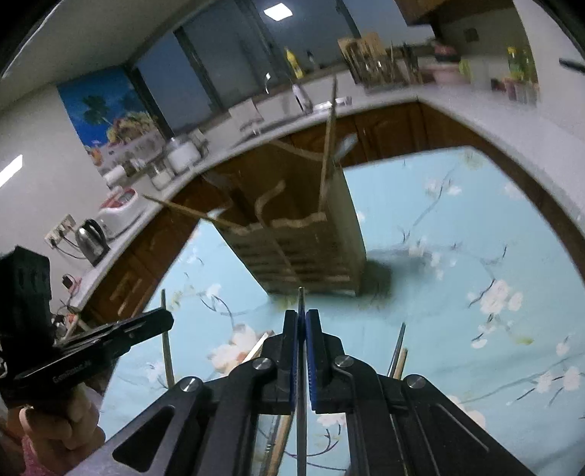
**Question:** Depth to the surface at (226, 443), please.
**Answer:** 4.1 cm.

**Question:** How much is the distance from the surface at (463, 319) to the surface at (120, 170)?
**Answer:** 188.2 cm

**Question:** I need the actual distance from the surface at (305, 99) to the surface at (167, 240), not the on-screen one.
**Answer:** Approximately 116.3 cm.

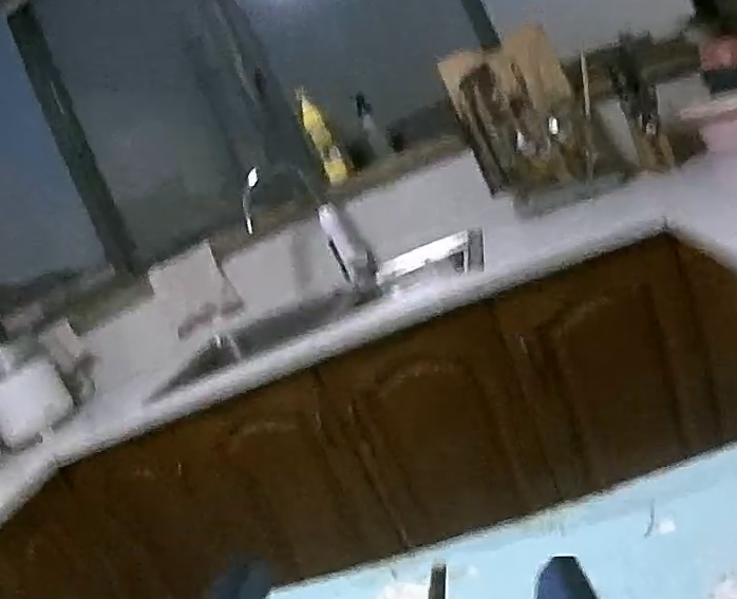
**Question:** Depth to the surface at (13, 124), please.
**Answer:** 184.2 cm.

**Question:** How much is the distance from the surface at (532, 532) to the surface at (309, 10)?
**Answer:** 158.3 cm

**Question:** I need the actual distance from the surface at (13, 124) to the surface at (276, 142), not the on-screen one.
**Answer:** Approximately 92.6 cm.

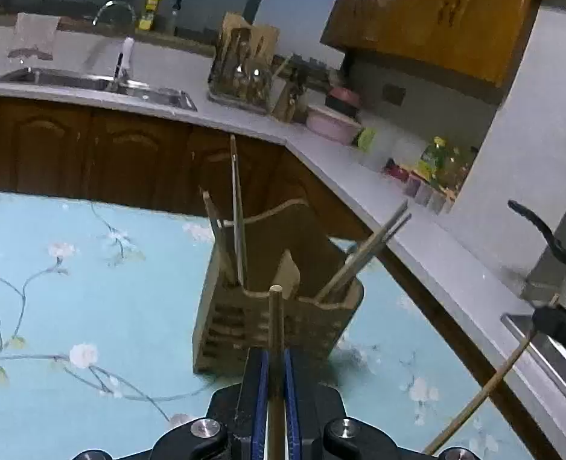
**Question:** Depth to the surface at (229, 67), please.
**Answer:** 140.9 cm.

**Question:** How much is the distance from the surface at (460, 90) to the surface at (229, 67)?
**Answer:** 89.2 cm

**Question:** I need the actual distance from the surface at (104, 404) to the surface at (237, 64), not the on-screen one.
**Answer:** Approximately 142.1 cm.

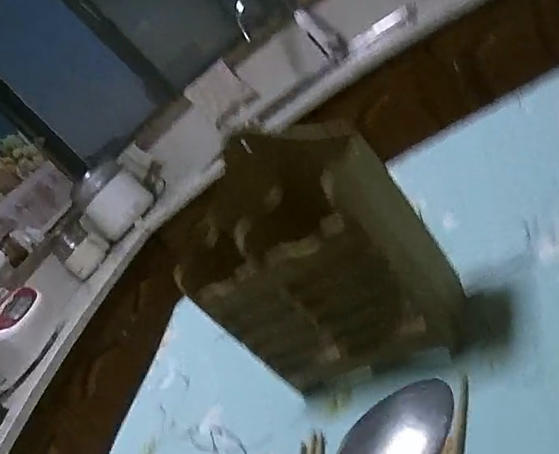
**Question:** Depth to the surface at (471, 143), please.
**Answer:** 45.8 cm.

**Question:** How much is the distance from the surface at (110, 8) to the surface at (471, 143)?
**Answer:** 189.4 cm

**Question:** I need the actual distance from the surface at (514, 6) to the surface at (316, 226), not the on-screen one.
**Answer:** Approximately 96.7 cm.

